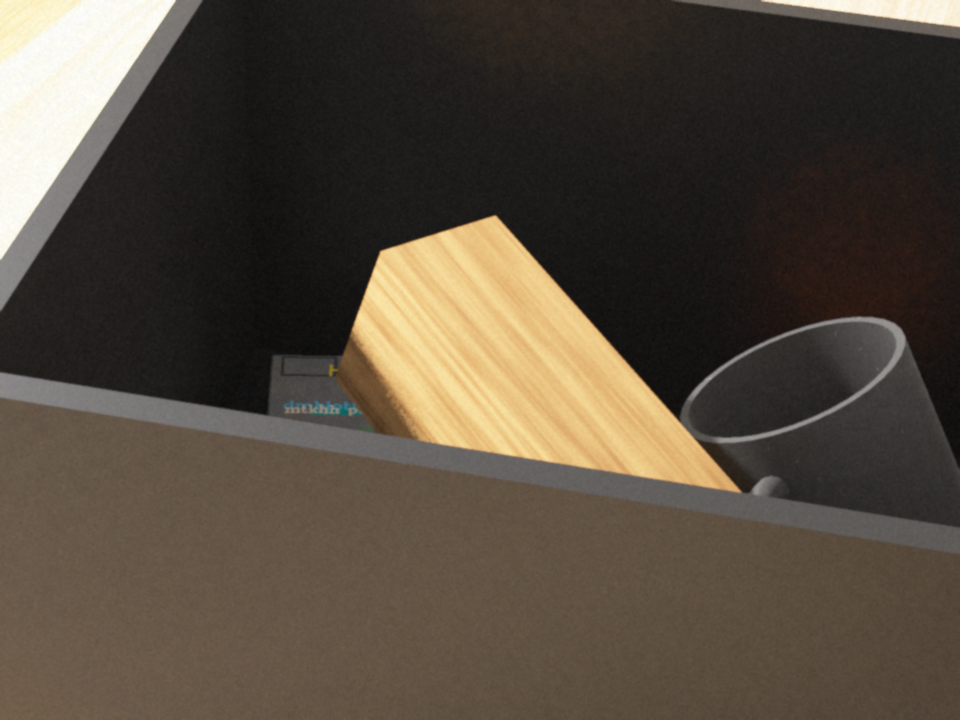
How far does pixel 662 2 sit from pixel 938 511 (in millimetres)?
240

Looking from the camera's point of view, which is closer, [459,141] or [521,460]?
[521,460]

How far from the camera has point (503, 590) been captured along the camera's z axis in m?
0.502

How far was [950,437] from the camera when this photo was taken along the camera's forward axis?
80.8cm

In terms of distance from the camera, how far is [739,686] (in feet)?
1.674

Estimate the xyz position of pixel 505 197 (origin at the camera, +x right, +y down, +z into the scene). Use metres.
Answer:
(0.011, -0.072, 0.768)

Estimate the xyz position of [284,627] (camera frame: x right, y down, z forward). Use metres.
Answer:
(-0.060, 0.082, 0.531)

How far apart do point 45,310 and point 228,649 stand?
124 millimetres

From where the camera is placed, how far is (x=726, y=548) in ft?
1.561

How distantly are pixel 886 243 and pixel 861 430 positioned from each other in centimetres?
20.4

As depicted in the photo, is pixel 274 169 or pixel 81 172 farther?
pixel 274 169

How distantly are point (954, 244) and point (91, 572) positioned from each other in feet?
1.322

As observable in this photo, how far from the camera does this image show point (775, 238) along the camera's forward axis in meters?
0.756

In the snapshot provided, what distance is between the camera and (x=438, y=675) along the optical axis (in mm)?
532

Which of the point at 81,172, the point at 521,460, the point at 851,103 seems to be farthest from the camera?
the point at 851,103

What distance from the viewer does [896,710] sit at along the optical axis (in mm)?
504

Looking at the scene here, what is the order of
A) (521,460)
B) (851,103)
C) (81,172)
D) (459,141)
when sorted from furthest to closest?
(459,141) > (851,103) > (81,172) > (521,460)

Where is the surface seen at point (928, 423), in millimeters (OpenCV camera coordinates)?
(152, 21, 583)

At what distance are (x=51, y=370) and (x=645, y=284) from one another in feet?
1.006

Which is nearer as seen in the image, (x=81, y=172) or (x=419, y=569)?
(x=419, y=569)

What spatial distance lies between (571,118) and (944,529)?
0.319 meters

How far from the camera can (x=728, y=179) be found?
0.741m

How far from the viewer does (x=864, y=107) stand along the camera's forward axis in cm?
70.8
